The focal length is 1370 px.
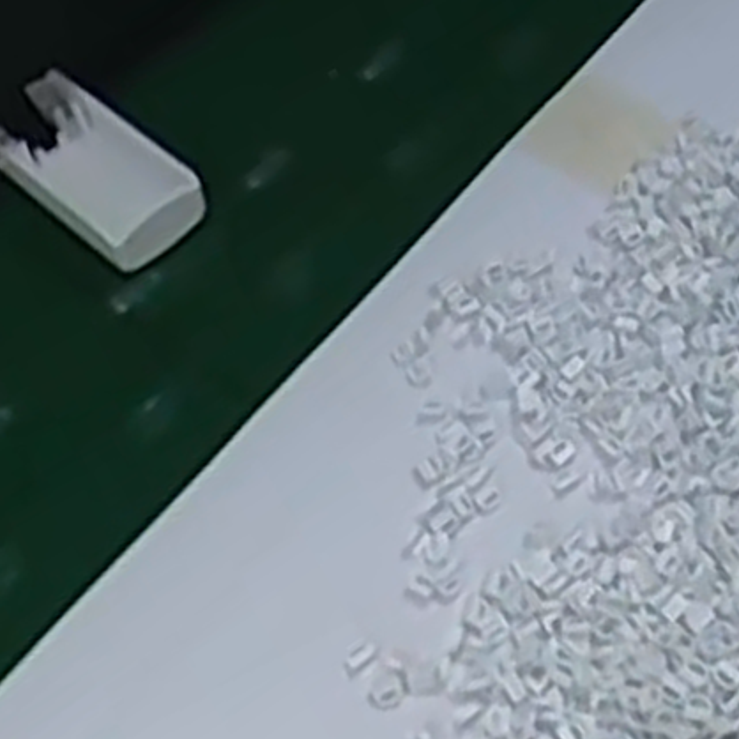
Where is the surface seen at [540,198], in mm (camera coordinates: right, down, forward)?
(71, -71, 566)

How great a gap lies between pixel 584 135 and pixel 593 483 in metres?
0.160

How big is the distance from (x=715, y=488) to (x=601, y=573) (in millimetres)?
53

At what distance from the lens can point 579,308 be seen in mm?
538

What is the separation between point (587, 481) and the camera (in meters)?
0.502

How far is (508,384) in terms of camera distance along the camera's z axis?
0.524 meters

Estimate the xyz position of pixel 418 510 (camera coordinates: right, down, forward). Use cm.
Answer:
(1.8, 5.0, 50.3)

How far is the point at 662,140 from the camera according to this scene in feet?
1.890

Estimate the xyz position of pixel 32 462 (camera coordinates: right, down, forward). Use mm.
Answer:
(-124, 33, 545)

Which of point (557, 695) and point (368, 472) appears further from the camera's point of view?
point (368, 472)

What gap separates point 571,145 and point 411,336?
0.372ft

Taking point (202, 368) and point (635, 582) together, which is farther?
point (202, 368)

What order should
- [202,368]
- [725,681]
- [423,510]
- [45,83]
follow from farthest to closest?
1. [45,83]
2. [202,368]
3. [423,510]
4. [725,681]

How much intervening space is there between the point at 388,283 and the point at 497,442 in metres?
0.083

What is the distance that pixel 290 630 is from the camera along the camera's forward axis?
19.01 inches

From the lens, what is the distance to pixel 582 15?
25.06 inches

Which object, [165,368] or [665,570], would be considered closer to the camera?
[665,570]

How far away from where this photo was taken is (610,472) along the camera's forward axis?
502 mm

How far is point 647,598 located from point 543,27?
294 millimetres

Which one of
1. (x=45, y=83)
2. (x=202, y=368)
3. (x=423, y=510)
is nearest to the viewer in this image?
(x=423, y=510)

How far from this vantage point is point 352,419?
20.57 inches

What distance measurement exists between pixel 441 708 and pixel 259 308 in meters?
0.184

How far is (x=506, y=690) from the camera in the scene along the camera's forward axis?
46.5 cm
